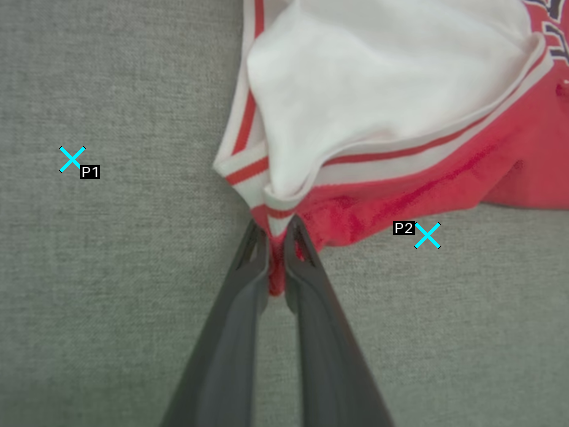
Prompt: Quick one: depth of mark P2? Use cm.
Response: ~12.8 cm

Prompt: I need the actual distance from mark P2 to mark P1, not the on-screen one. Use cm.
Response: ~13.7 cm

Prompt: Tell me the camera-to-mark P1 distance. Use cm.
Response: ~9.4 cm

